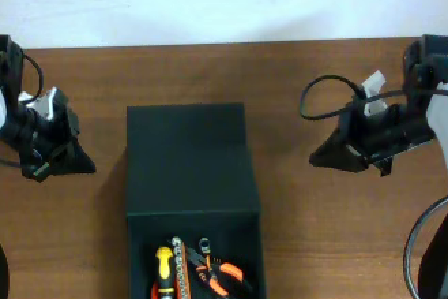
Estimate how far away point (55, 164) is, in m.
0.859
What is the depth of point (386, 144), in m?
0.814
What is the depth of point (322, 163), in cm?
90.4
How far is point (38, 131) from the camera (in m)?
0.822
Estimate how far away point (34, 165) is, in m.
0.860
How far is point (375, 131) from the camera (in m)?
0.818
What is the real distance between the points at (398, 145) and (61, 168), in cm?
45.2
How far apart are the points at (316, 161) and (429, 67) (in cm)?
23.2
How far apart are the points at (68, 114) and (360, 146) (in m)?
0.394
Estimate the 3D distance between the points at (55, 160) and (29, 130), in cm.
6.0
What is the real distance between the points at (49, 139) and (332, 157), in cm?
39.1
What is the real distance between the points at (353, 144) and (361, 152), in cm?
2.0
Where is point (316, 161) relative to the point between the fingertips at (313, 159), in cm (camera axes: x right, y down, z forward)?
0.0, 0.6, -1.6
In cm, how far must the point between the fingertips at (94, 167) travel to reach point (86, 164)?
3.3
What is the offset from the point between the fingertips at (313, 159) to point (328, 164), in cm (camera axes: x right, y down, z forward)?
1.4, 1.1, -2.9
